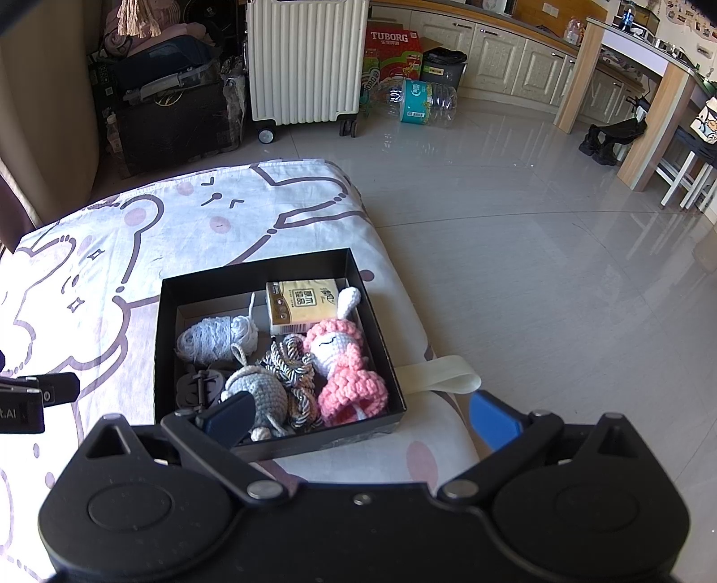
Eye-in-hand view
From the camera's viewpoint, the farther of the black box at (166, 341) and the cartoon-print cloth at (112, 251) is the cartoon-print cloth.
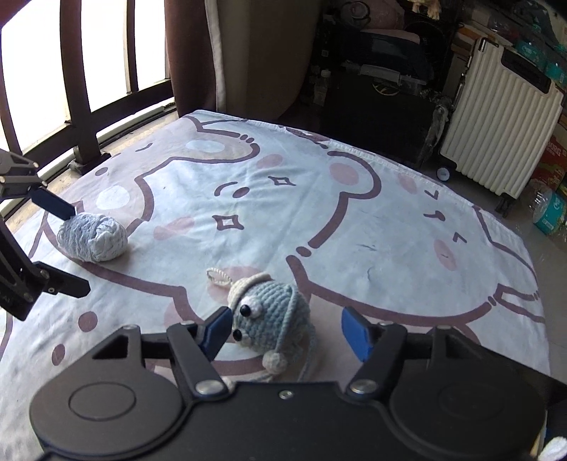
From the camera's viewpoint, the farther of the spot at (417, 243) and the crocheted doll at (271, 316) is the spot at (417, 243).
